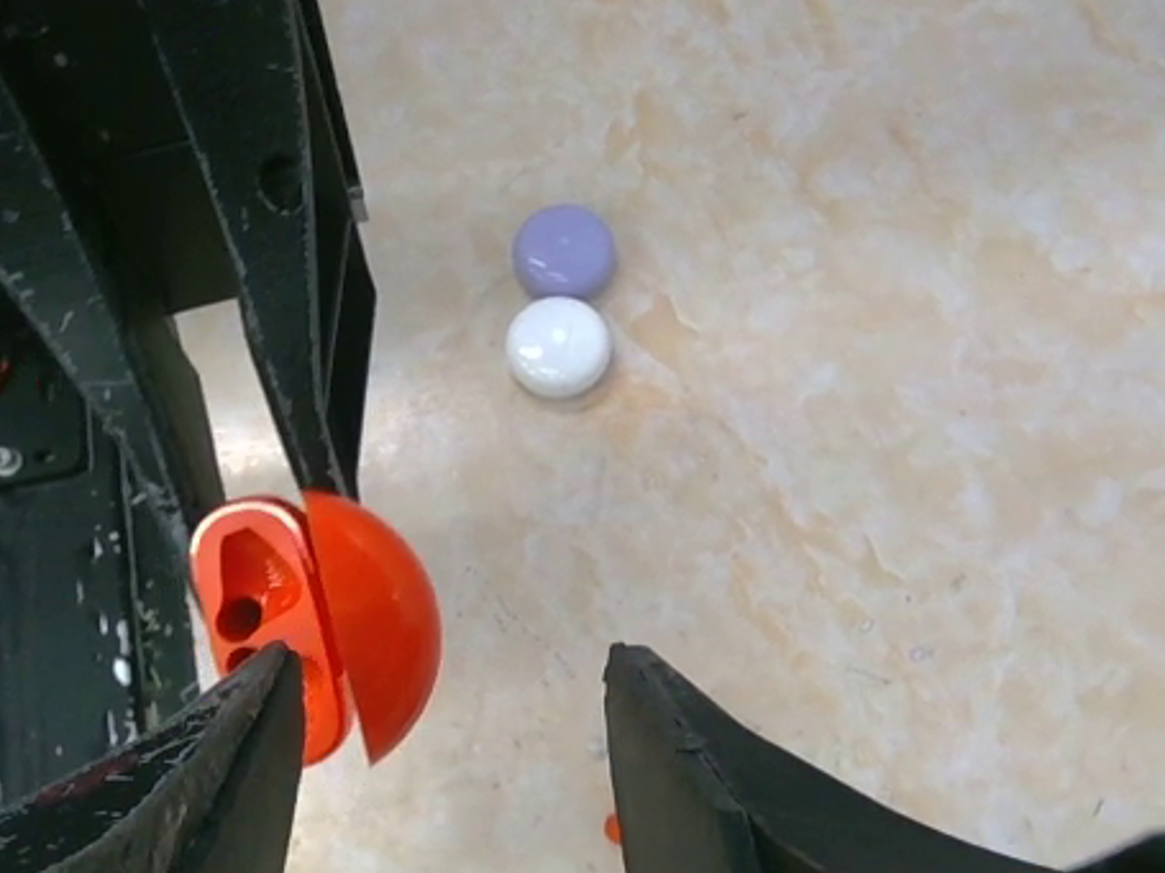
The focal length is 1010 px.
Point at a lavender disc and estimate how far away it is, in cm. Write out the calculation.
Pixel: (562, 247)
Edges: (513, 249), (615, 254)
Span in the image = √((615 - 513)² + (254 - 249)²) = 102 px
Actual span ≈ 4.9 cm
Distance = focal length · actual span / span in the image = 1010 · 4.9 / 102 = 48.5 cm
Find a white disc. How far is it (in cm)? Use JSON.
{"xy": [559, 346], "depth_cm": 46.0}
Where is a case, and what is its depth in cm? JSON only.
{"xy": [305, 620], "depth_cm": 16.8}
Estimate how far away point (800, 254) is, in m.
0.495
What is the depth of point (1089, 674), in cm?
42.6
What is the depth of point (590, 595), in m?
0.446
